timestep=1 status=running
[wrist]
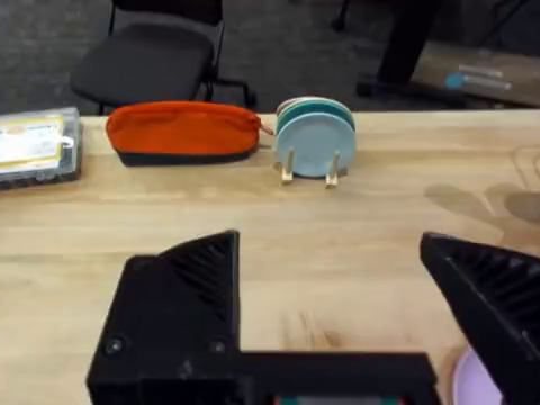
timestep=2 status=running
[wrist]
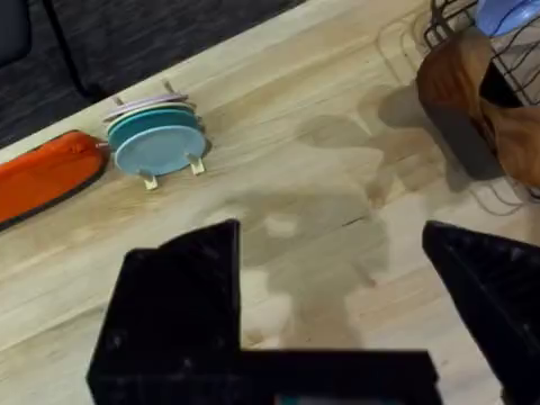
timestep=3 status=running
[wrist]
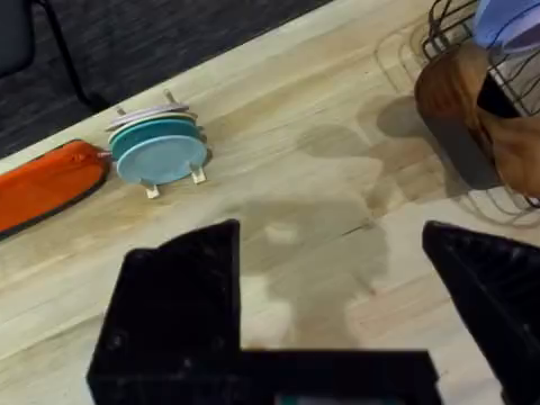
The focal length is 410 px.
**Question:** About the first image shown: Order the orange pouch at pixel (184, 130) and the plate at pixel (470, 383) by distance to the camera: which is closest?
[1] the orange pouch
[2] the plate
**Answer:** [2]

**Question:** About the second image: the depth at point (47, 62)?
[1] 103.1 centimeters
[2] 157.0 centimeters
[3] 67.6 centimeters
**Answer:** [2]

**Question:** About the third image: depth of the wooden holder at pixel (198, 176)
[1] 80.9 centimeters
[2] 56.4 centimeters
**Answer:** [2]

